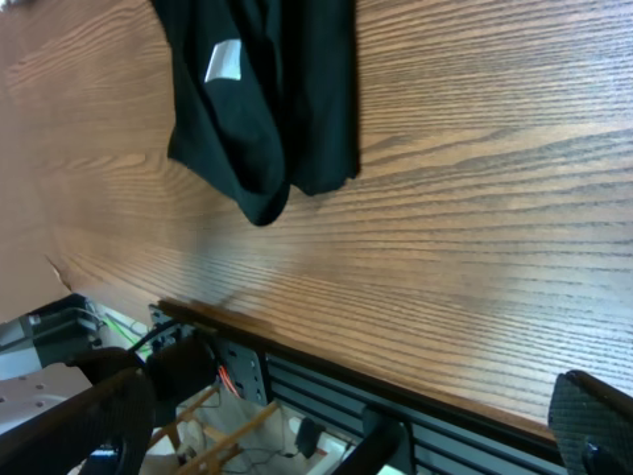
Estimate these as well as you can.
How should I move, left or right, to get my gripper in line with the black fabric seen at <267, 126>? left
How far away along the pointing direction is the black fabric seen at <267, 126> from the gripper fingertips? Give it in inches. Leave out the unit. 10.0
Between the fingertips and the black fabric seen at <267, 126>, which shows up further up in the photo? the black fabric seen at <267, 126>
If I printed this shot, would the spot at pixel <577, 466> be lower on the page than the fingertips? yes
